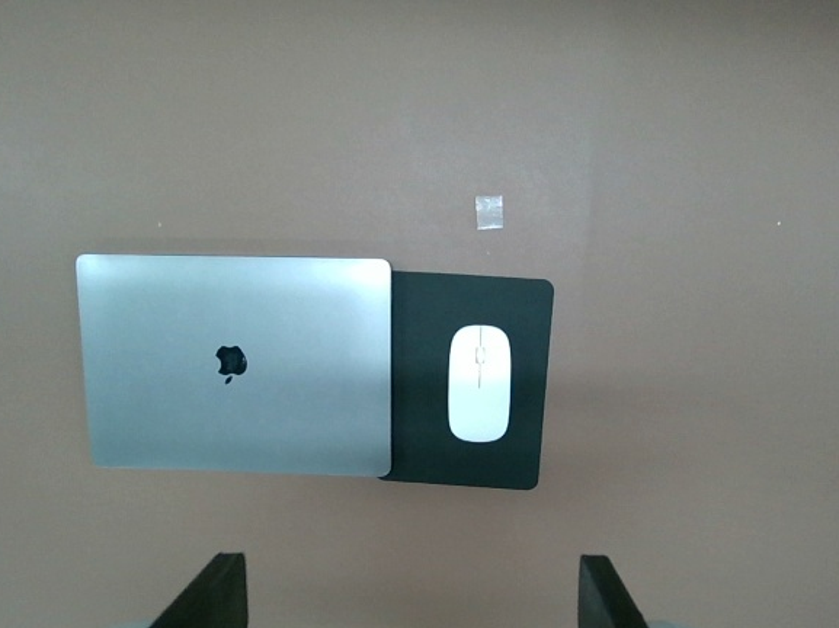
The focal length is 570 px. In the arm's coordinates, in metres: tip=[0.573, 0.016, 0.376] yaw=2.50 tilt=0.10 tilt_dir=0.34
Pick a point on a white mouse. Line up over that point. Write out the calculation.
White mouse: pixel (479, 356)
Where the gripper would land: (460, 353)
Offset right in the picture ~ 0.017 m
Offset up in the picture ~ -0.003 m
Picture right, in the arm's axes = (cos(yaw), sin(yaw)) = (cos(2.50), sin(2.50)) = (-0.801, 0.598)
Picture up, in the arm's axes = (-sin(yaw), cos(yaw)) = (-0.598, -0.801)
Move = offset right * picture right + offset up * picture up = 0.017 * (-0.801, 0.598) + (-0.003) * (-0.598, -0.801) = (-0.012, 0.013) m
Goal = tip + move = (0.573, 0.016) + (-0.012, 0.013) = (0.561, 0.029) m
Distance to move = sqrt((-0.012)**2 + 0.013**2) = 0.018 m
Lined up to begin with (within 0.02 m)? 0.018 < 0.02, so yes
